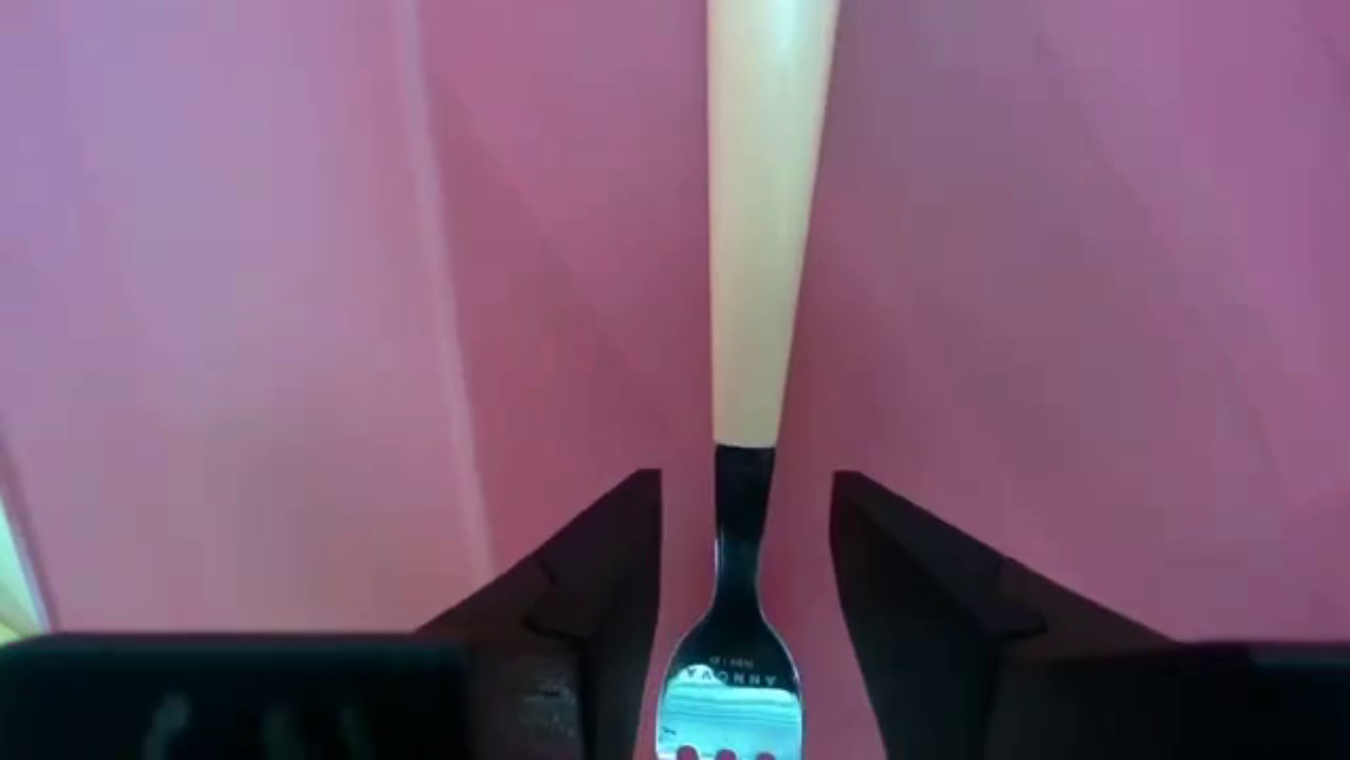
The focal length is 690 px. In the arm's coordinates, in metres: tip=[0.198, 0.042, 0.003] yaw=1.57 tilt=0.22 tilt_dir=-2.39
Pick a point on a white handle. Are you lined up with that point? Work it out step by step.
White handle: at (770, 34)
Spot straight below the gripper: (750, 499)
Gap right in the picture ≈ 0.001 m
Gap up in the picture ≈ 0.066 m
Picture right, in the arm's axes = (cos(yaw), sin(yaw)) = (cos(1.57), sin(1.57)) = (0.001, 1.000)
Picture up, in the arm's axes = (-sin(yaw), cos(yaw)) = (-1.000, 0.001)
Move = gap right × picture right + gap up × picture up = 0.001 × (0.001, 1.000) + 0.066 × (-1.000, 0.001) = (-0.066, 0.001) m
Goal = tip + move = (0.198, 0.042) + (-0.066, 0.001) = (0.132, 0.043) m
Distance to move = √((-0.066)² + 0.001²) = 0.066 m
Lined up (within 0.02 m)? 0.066 ≥ 0.02, so no
